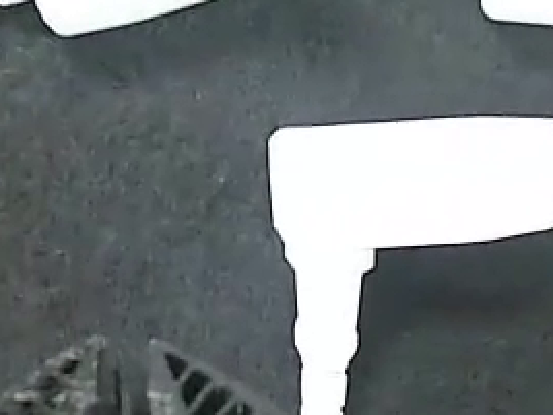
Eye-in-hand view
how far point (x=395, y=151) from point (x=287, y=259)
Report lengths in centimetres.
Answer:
about 2.7 centimetres
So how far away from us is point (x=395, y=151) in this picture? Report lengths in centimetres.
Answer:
about 15.8 centimetres
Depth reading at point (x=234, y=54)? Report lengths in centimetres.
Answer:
about 18.4 centimetres
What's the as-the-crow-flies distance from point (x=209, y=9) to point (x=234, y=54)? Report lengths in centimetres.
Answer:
about 1.0 centimetres
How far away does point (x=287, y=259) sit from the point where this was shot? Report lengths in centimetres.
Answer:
about 16.8 centimetres
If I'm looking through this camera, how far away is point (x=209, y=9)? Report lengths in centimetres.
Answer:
about 18.4 centimetres
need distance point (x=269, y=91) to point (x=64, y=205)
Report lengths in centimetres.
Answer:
about 4.6 centimetres
